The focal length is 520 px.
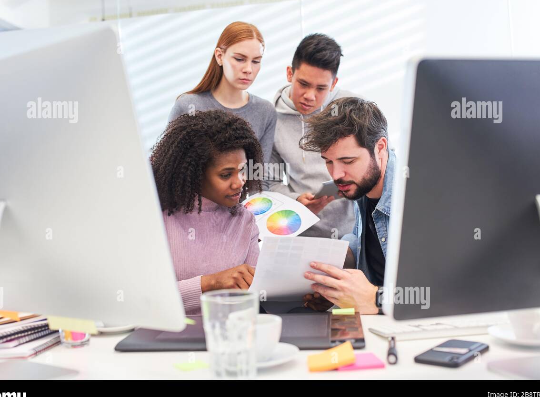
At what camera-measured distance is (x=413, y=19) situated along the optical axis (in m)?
3.07

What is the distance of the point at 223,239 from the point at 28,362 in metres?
1.02

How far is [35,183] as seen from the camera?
779mm

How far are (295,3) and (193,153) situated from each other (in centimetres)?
162

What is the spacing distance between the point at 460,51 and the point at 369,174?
1397 millimetres

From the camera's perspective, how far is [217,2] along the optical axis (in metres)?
3.23

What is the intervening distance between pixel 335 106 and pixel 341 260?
3.63ft

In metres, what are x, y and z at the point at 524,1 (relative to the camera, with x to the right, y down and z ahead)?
(1.47, -1.14, 3.02)

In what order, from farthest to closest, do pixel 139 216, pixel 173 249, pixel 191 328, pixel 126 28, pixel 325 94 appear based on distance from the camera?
pixel 126 28
pixel 325 94
pixel 173 249
pixel 191 328
pixel 139 216

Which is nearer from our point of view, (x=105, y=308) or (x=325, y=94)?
(x=105, y=308)

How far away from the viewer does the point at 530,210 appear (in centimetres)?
76

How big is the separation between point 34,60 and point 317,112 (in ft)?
7.19

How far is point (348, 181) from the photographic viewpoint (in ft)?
7.11

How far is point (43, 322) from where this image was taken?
1.07 meters

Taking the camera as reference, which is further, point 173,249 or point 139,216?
point 173,249

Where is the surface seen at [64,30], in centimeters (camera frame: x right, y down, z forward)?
(-133, -109, 334)

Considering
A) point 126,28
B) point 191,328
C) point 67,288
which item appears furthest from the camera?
point 126,28

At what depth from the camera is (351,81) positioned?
3089 mm

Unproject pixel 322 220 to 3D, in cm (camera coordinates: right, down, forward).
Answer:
(27, 11, 266)

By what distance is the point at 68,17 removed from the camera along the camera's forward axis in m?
3.40

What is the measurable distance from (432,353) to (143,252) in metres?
0.51

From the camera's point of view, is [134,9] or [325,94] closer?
[325,94]

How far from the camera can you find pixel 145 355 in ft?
3.10
